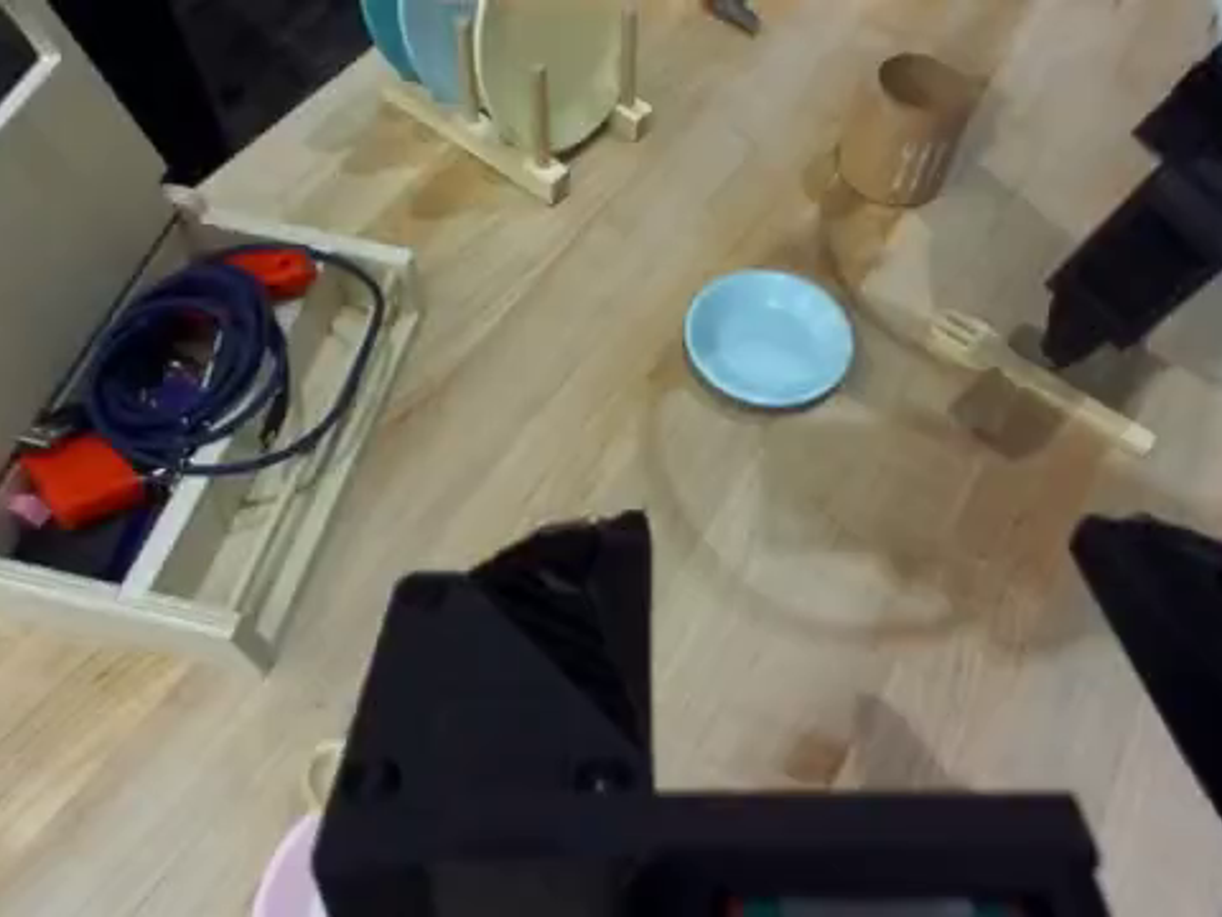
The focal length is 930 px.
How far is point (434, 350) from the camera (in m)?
0.431
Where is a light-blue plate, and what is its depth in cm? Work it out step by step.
Location: (770, 340)
Edges: (683, 340), (854, 340)
Apparent size = 854 - 683 = 171 px
Actual size ≈ 8.1 cm
Distance = focal length · actual size / apparent size = 930 · 8.1 / 171 = 44.1 cm
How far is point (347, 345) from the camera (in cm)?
42.3
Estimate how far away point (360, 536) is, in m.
0.380
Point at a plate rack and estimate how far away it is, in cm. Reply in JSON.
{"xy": [515, 166], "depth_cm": 47.6}
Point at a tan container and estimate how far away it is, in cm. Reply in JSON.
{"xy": [910, 131], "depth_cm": 45.8}
